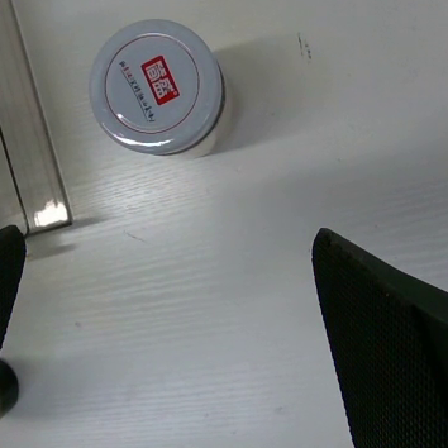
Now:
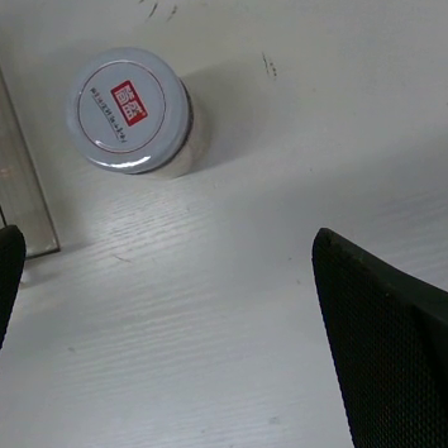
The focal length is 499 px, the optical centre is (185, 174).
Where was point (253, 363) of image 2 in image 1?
[263, 353]
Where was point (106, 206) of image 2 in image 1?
[122, 182]
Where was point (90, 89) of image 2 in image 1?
[119, 62]
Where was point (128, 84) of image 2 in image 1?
[160, 59]
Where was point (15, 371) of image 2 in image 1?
[19, 342]
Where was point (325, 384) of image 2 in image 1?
[335, 378]
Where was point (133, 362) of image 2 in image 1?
[140, 342]
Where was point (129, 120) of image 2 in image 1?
[159, 99]
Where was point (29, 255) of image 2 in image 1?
[39, 229]
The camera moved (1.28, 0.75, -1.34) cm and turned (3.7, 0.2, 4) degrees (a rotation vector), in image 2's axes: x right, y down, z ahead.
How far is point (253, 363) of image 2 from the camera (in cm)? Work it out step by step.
Match in image 1: (263, 353)
Lens distortion: small
Corrected for the turn = (263, 353) rotated by (-3.7, -0.2, -4) degrees = (277, 384)
Parallax in x = 277 - 253 = 24 px
Pixels from centre = 277 - 185 = 92 px
Depth = (focal length * move right - pixels from centre * move ahead) / parallax = (499 * 1.28 - 92 * (-1.34)) / 24 = (638.72 - (-123.28)) / 24 = 762 / 24 = 31.8 cm
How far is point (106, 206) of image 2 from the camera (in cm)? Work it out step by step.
Match in image 1: (122, 182)
Lens distortion: small
Corrected for the turn = (122, 182) rotated by (-3.7, -0.2, -4) degrees = (122, 219)
Parallax in x = 122 - 106 = 16 px
Pixels from centre = 122 - 185 = -63 px
Depth = (focal length * move right - pixels from centre * move ahead) / parallax = (499 * 1.28 - (-63) * (-1.34)) / 16 = (638.72 - 84.42) / 16 = 554.3 / 16 = 34.6 cm
